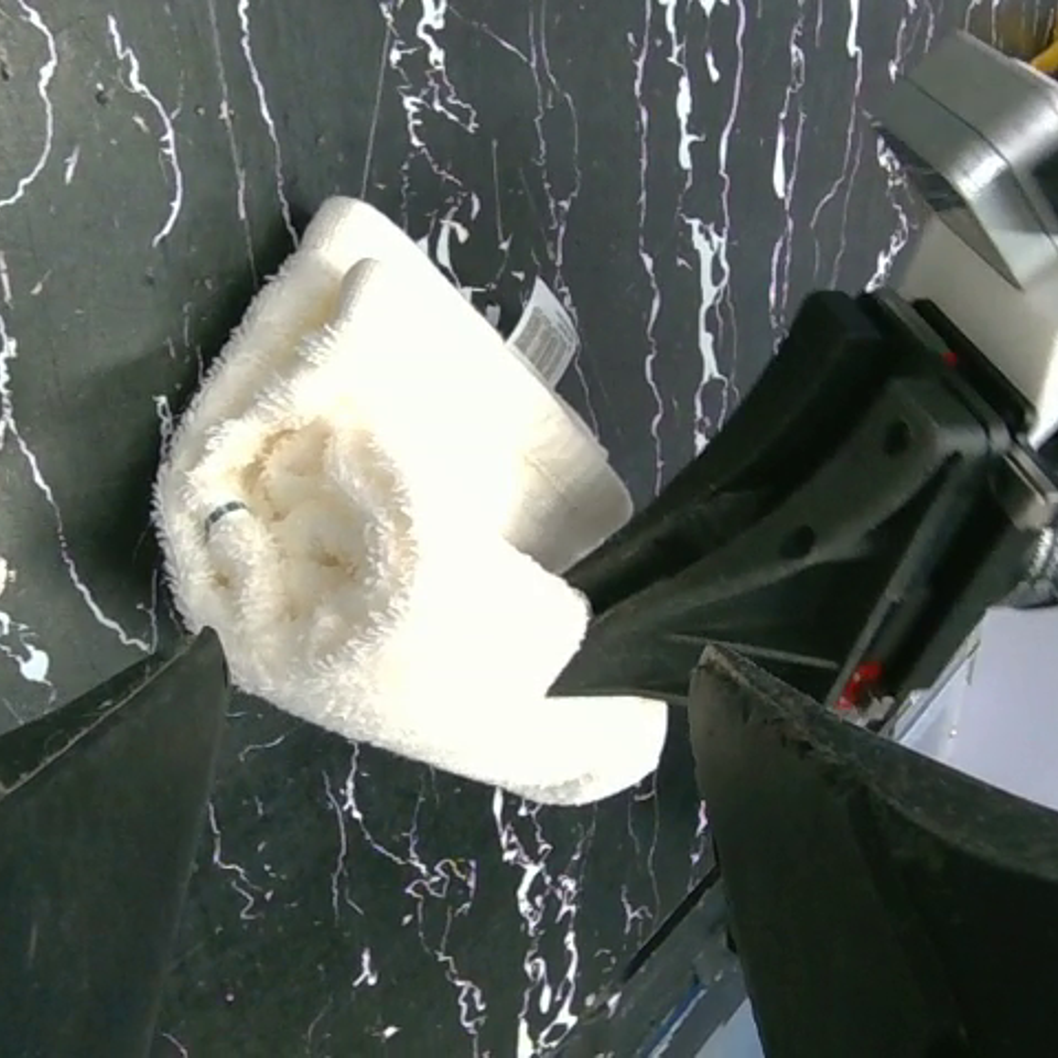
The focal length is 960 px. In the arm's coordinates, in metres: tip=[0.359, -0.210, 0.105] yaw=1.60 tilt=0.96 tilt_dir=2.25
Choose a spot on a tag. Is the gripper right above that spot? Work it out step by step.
Tag: at (547, 325)
Going straight down, the gripper lands at: (197, 552)
Offset right in the image ≈ 0.134 m
Offset up in the image ≈ 0.030 m
Image right, in the arm's axes = (cos(yaw), sin(yaw)) = (cos(1.60), sin(1.60)) = (-0.029, 1.000)
Image up, in the arm's axes = (-sin(yaw), cos(yaw)) = (-1.000, -0.029)
Move = offset right · image right + offset up · image up = 0.134 · (-0.029, 1.000) + 0.030 · (-1.000, -0.029) = (-0.034, 0.133) m
New position = tip + move = (0.359, -0.210) + (-0.034, 0.133) = (0.325, -0.077) m
Length of the move = √((-0.034)² + 0.133²) = 0.137 m
Lined up (within 0.02 m)? 0.137 ≥ 0.02, so no
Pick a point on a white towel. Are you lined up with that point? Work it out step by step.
White towel: at (386, 483)
Going straight down, the gripper lands at: (197, 552)
Offset right in the image ≈ 0.030 m
Offset up in the image ≈ 0.012 m
Image right, in the arm's axes = (cos(yaw), sin(yaw)) = (cos(1.60), sin(1.60)) = (-0.029, 1.000)
Image up, in the arm's axes = (-sin(yaw), cos(yaw)) = (-1.000, -0.029)
Move = offset right · image right + offset up · image up = 0.030 · (-0.029, 1.000) + 0.012 · (-1.000, -0.029) = (-0.013, 0.030) m
New position = tip + move = (0.359, -0.210) + (-0.013, 0.030) = (0.346, -0.180) m
Length of the move = √((-0.013)² + 0.030²) = 0.033 m
Lined up (within 0.02 m)? 0.033 ≥ 0.02, so no
